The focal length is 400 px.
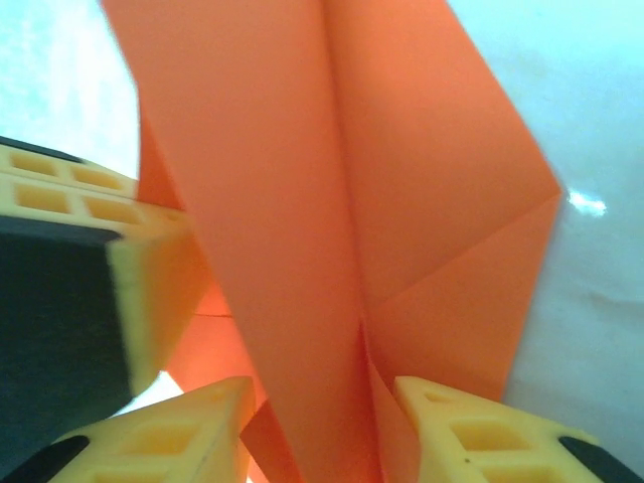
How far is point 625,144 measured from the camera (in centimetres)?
6.9

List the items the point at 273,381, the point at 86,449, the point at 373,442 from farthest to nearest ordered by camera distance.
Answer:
the point at 373,442
the point at 273,381
the point at 86,449

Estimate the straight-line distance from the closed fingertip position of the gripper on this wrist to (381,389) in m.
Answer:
0.016

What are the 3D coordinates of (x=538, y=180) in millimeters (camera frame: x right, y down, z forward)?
(42, -13, 77)

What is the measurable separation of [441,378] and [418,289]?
0.070 ft

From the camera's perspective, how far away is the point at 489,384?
0.278ft

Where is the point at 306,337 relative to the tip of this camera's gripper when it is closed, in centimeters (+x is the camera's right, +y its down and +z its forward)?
(-0.4, -1.5, -0.6)

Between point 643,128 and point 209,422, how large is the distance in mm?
90

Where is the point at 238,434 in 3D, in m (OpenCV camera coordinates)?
(-0.017, 0.038, 0.080)

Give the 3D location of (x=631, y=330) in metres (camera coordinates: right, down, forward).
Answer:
(0.055, 0.015, 0.070)

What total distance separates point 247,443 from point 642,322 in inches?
3.10

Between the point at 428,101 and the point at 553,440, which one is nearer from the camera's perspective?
the point at 553,440

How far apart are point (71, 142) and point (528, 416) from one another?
26.2cm

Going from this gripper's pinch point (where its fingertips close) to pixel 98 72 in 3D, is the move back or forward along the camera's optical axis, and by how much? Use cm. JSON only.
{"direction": "forward", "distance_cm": 11.0}

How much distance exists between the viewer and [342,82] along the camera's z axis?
9.7 centimetres

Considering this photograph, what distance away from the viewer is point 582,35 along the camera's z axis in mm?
72

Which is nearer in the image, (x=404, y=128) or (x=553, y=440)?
(x=553, y=440)

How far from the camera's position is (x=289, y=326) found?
84 millimetres

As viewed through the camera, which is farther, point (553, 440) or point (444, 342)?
point (444, 342)

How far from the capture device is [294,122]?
3.41 inches

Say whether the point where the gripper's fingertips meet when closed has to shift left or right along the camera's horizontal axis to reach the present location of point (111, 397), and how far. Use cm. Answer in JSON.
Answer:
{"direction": "left", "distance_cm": 3.2}

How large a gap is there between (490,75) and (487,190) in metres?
0.024

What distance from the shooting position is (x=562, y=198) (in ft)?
0.247

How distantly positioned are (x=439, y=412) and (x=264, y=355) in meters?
0.035

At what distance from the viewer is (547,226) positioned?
7.7cm

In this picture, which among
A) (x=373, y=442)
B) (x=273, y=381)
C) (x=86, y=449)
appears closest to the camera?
(x=86, y=449)

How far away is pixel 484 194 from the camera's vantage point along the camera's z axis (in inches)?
3.25
